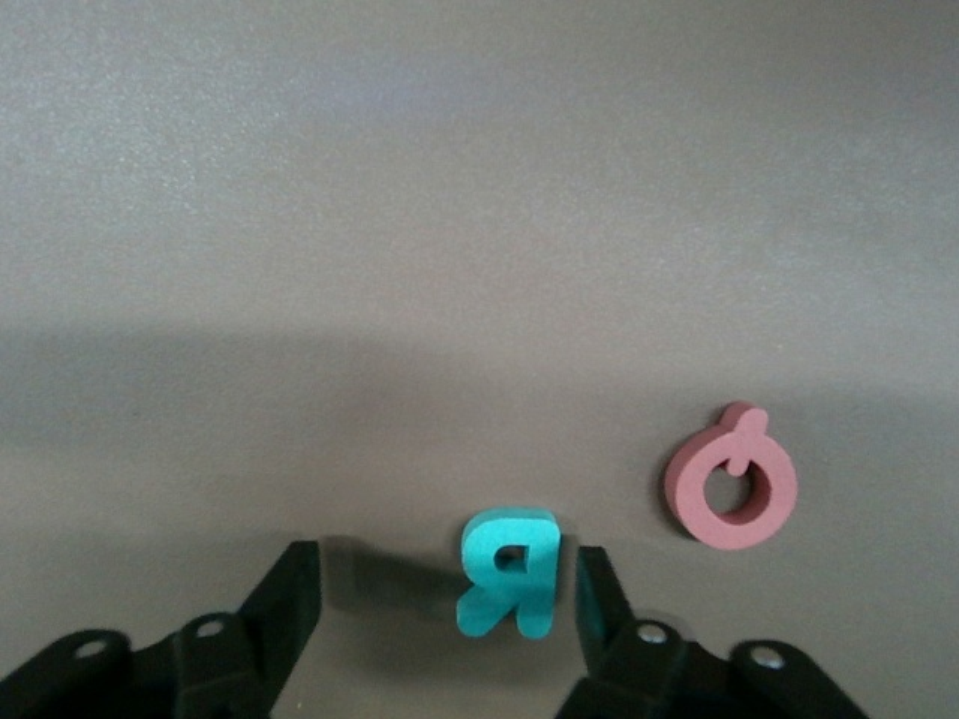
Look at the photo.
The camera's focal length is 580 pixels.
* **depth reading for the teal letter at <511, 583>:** 15.2 centimeters
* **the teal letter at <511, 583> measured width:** 2.4 centimeters
